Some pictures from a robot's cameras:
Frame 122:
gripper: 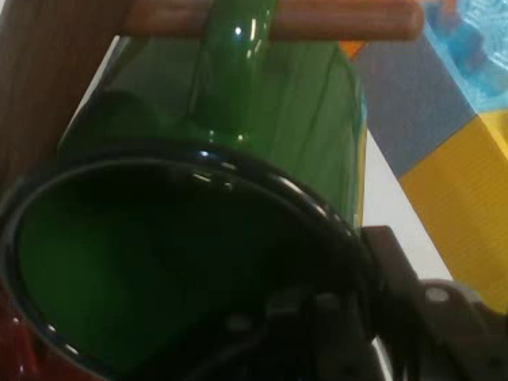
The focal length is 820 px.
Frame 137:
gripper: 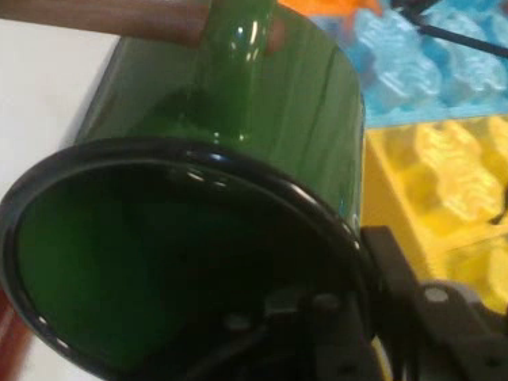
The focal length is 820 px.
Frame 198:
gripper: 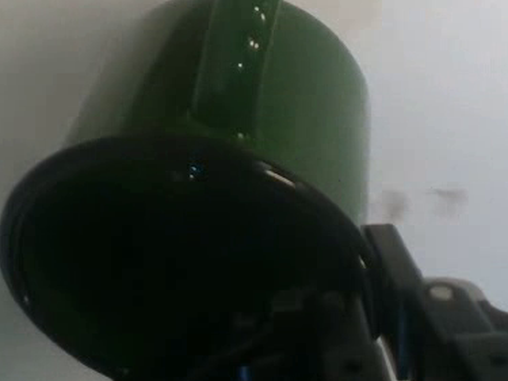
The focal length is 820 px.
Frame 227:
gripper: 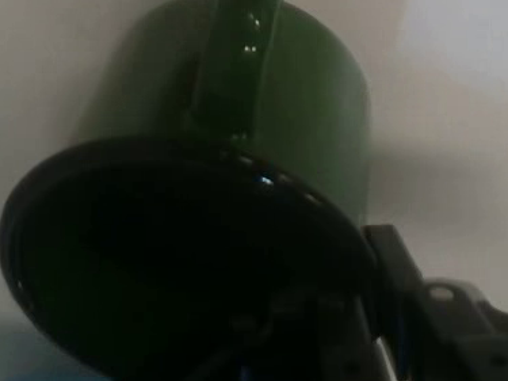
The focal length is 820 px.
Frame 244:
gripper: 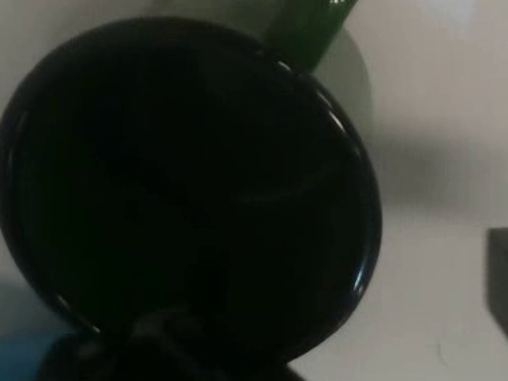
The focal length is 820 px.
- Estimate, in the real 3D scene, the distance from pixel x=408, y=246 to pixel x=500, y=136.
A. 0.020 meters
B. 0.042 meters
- B
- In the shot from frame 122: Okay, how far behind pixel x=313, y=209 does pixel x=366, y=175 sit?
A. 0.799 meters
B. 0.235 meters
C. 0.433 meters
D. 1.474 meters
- C
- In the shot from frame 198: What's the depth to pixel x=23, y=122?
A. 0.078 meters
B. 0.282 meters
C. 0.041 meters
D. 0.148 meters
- B
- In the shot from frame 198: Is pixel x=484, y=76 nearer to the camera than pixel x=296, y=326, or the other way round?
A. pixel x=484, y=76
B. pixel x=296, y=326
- B
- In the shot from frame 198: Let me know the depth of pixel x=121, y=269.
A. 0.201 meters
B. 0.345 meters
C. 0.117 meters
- A
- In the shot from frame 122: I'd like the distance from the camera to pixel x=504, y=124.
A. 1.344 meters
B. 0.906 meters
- B
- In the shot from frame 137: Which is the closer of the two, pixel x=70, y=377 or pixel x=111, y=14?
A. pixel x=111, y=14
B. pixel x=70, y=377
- A
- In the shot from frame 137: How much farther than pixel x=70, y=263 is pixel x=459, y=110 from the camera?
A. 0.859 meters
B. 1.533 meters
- A
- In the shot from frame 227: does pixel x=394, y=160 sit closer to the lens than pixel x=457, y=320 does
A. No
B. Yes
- A
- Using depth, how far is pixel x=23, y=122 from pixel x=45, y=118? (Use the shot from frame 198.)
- 0.008 meters
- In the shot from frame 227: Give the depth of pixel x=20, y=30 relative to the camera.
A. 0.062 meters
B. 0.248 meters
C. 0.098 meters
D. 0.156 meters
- B
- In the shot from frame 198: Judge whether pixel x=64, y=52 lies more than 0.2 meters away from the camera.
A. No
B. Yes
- B
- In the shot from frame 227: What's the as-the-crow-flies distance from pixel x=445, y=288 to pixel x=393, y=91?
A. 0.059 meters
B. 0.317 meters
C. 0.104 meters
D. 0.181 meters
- C
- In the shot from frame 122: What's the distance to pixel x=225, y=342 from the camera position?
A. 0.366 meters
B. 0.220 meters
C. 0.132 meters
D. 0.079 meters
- C
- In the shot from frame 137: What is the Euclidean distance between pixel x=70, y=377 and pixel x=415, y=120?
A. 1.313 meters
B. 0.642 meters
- B
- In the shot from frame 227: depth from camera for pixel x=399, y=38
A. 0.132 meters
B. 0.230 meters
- B
